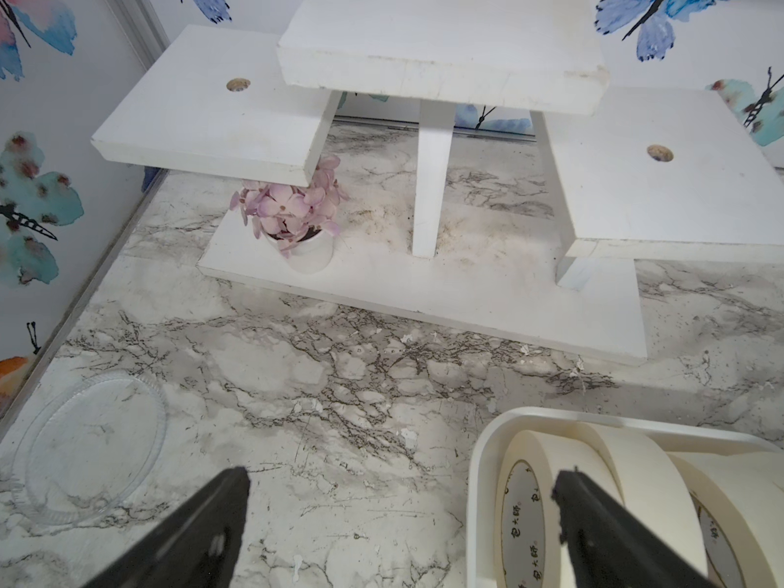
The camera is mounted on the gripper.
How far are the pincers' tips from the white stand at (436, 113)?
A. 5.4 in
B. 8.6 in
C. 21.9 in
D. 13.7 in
B.

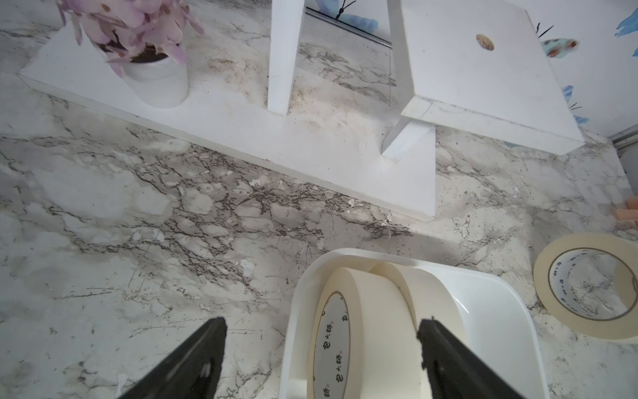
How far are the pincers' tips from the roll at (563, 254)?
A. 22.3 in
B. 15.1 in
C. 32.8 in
B.

